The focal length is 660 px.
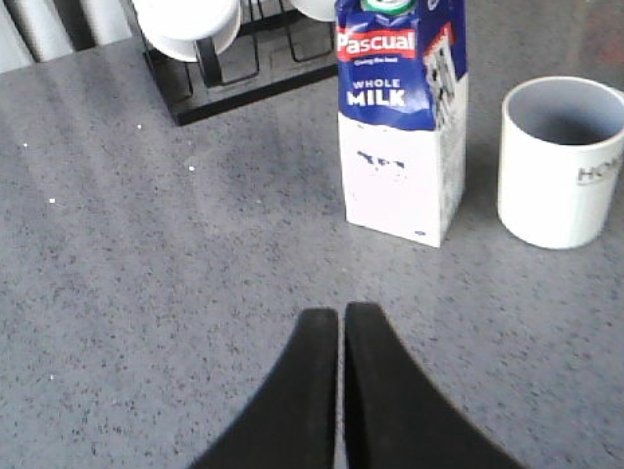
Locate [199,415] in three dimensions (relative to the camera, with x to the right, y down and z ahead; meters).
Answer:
(-0.066, 0.106, 0.406)

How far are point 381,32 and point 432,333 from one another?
0.627ft

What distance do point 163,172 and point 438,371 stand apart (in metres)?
0.293

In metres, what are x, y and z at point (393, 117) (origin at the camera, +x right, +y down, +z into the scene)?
(0.052, -0.074, 0.410)

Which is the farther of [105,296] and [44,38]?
[44,38]

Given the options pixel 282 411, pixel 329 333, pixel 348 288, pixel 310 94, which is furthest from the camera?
pixel 310 94

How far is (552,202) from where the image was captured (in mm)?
428

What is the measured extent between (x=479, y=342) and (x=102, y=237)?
29.3 cm

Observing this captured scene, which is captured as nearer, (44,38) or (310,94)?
(310,94)

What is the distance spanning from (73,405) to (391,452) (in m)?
0.390

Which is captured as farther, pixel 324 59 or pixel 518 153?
pixel 324 59

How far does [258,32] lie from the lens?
27.58 inches

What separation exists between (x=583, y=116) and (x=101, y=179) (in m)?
0.390

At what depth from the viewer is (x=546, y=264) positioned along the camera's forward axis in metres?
0.448

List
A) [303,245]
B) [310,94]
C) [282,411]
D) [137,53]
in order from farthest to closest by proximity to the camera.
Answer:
[137,53] > [310,94] > [303,245] > [282,411]

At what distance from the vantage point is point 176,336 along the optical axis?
1.468 ft

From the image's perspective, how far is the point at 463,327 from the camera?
1.390 ft

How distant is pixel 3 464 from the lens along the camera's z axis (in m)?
0.401

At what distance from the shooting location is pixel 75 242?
1.708 feet

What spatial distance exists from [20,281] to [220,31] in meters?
0.250

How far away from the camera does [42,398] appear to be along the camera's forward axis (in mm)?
428

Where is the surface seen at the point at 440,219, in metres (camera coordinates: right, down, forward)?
(0.090, -0.010, 0.458)

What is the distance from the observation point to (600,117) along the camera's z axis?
1.452 ft
